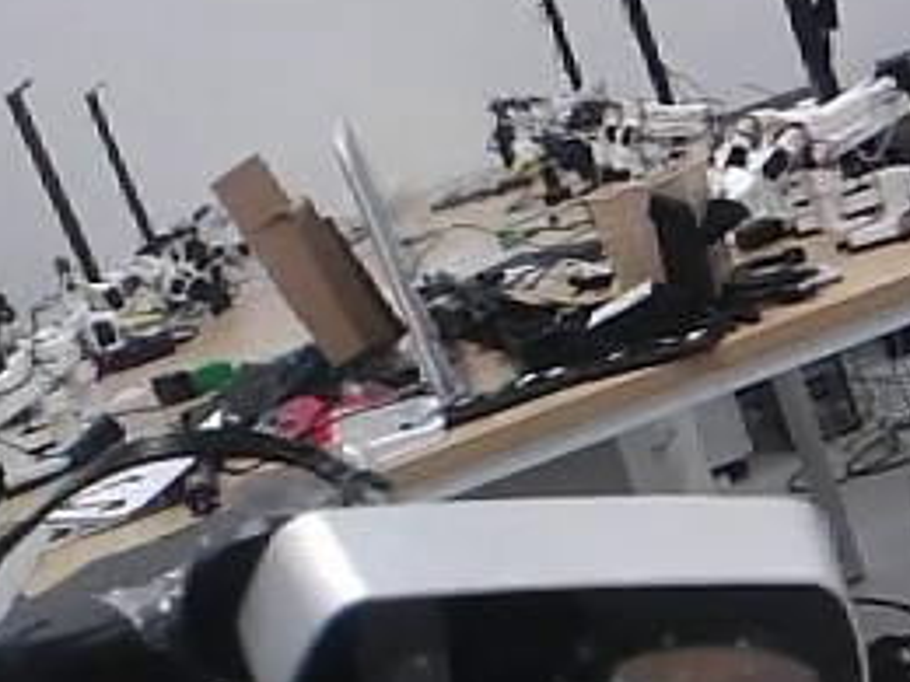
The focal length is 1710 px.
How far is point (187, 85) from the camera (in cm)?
437.2
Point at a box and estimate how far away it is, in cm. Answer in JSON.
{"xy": [299, 246], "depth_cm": 218.2}
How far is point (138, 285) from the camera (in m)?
2.968
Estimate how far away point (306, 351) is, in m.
2.246
